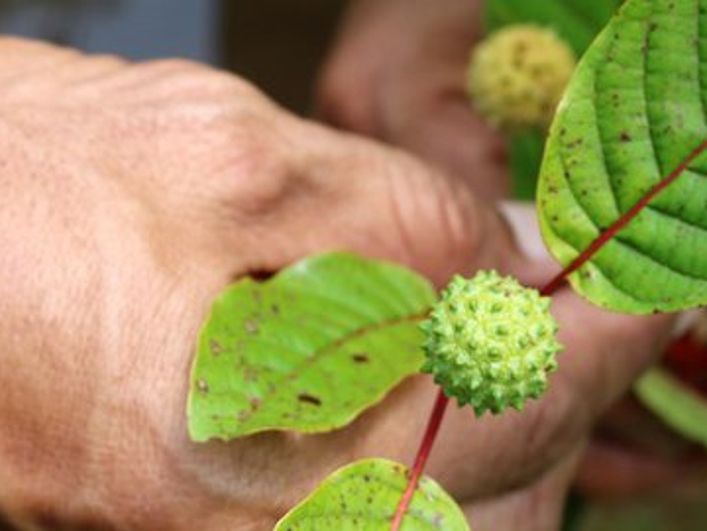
More than 50 centimeters between the camera and the spot at (x=674, y=242)? Answer yes or no. -> No.
distance camera the spiky green seed pod near (x=491, y=343)
A rough figure will do. Reply in plain English. -> From the viewpoint of this photo, the spiky green seed pod near (x=491, y=343) is 32 centimeters away.
Report the point-to-point distance between the spiky green seed pod near (x=491, y=343) and the green leaf near (x=307, y=347). A rough figure will do. Reply in plain English. -> A straight line from the spiky green seed pod near (x=491, y=343) to the green leaf near (x=307, y=347) would be 4 centimeters long.
the depth at the green leaf near (x=307, y=347)? A rough figure will do. Reply in plain English. -> The distance from the camera to the green leaf near (x=307, y=347) comes out to 34 centimeters.
